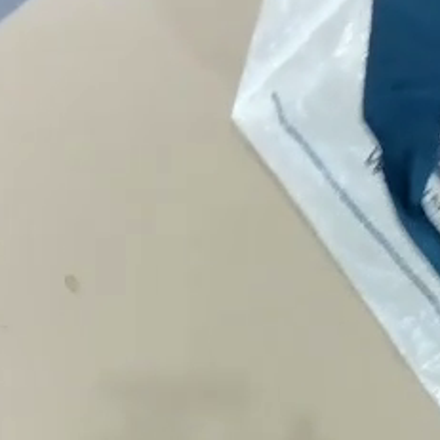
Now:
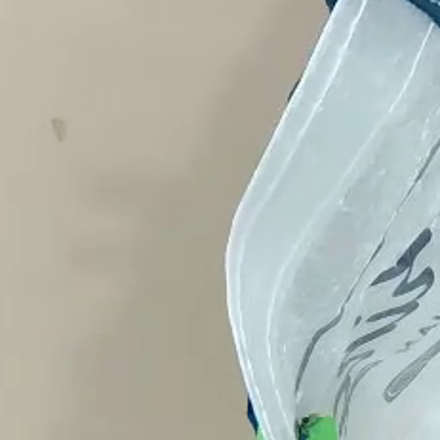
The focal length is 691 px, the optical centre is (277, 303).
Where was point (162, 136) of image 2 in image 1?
[160, 262]
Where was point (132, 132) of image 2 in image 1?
[134, 268]
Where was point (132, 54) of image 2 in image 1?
[113, 205]
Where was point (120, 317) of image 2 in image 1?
[173, 423]
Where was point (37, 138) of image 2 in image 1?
[57, 297]
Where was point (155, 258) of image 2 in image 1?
[186, 364]
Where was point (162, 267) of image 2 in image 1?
[195, 370]
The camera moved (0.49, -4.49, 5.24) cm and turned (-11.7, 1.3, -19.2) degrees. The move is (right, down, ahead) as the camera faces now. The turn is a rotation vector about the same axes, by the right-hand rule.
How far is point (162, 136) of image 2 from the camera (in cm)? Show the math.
Same point in image 1: (160, 262)
Lens distortion: too large to triangulate
Estimated depth: about 35.5 cm
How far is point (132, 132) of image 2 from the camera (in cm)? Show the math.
Same point in image 1: (134, 268)
Lens distortion: too large to triangulate
Estimated depth: about 35.5 cm
